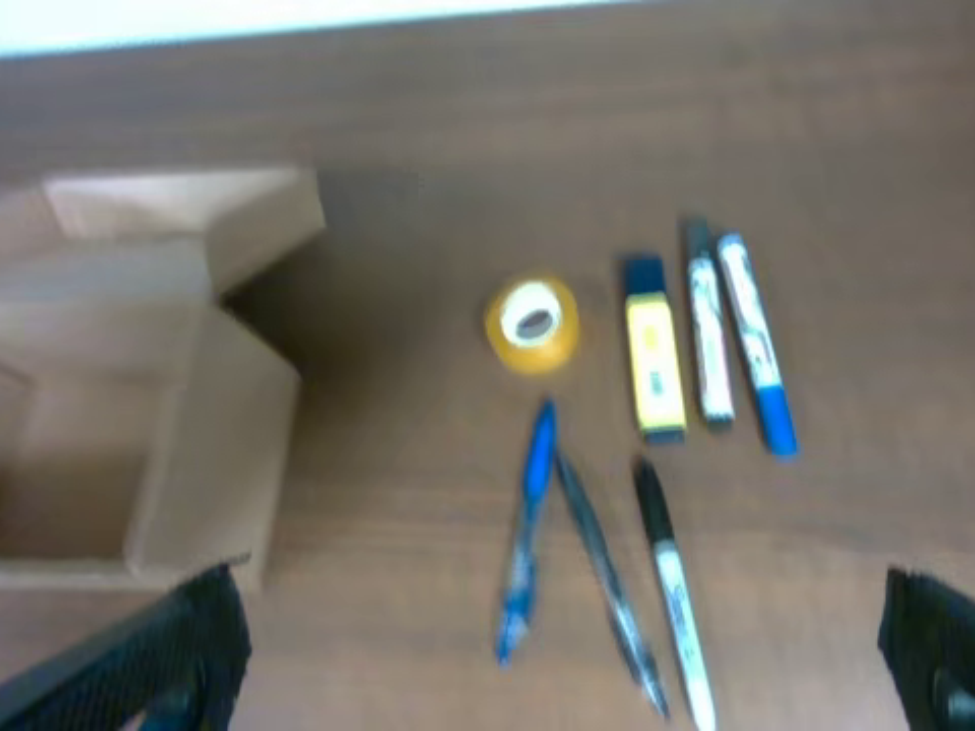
Input: the blue pen at pixel column 516, row 616 relative to the jaws, all three axes please
Round it.
Output: 0.03 meters to the left, 0.19 meters down and 0.18 meters forward, gripper frame.
Input: Relative to my fingertips, how far to the side is the black pen at pixel column 651, row 498? Round it.
Output: Probably 0.04 meters to the right.
Input: Would the hand remain short of the yellow tape roll at pixel column 533, row 327 following a 0.2 meters forward move along its axis? Return a boolean.
Output: true
Input: How far forward, along the gripper's axis, is the black pen at pixel column 651, row 498 from the tips of the jaws? Round it.
Output: Something like 0.22 meters.
